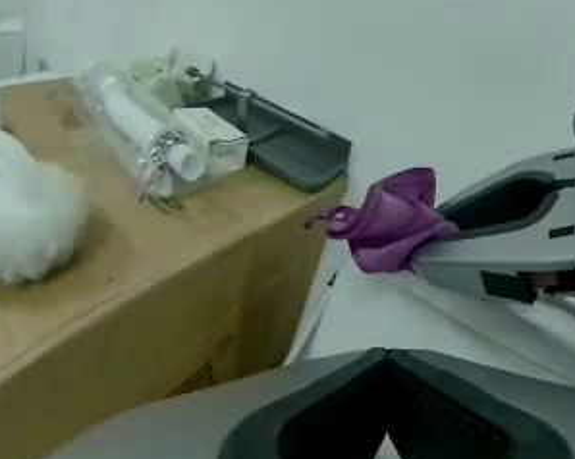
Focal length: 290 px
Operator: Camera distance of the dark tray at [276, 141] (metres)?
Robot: 0.475 metres
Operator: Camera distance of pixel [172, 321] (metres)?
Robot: 0.282 metres
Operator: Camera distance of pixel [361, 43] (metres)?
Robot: 0.357 metres
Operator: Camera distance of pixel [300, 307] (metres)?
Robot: 0.615 metres
